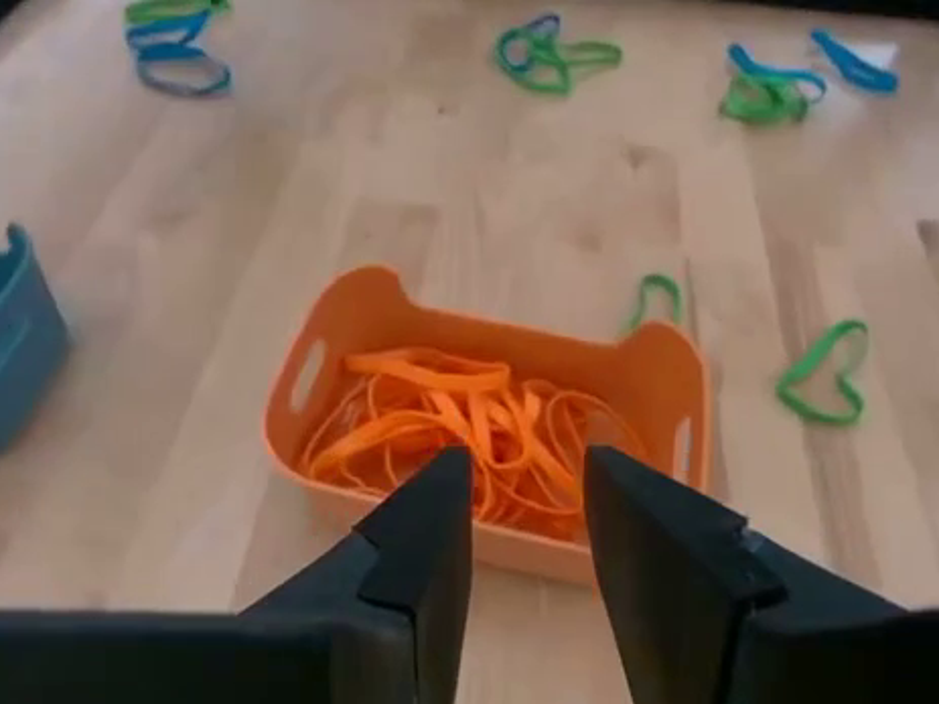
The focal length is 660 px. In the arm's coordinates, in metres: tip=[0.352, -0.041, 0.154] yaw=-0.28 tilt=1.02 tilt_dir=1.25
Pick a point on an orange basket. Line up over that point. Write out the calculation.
Orange basket: at (645, 372)
Spot straight below the gripper: (472, 698)
Offset right in the picture ≈ 0.070 m
Offset up in the picture ≈ 0.115 m
Picture right, in the arm's axes = (cos(yaw), sin(yaw)) = (cos(-0.28), sin(-0.28)) = (0.961, -0.276)
Picture up, in the arm's axes = (-sin(yaw), cos(yaw)) = (0.276, 0.961)
Move = offset right × picture right + offset up × picture up = 0.070 × (0.961, -0.276) + 0.115 × (0.276, 0.961) = (0.099, 0.091) m
Target = tip + move = (0.352, -0.041) + (0.099, 0.091) = (0.451, 0.050) m
Length of the move = √(0.099² + 0.091²) = 0.134 m
Lined up already (within 0.02 m)? 0.134 ≥ 0.02, so no
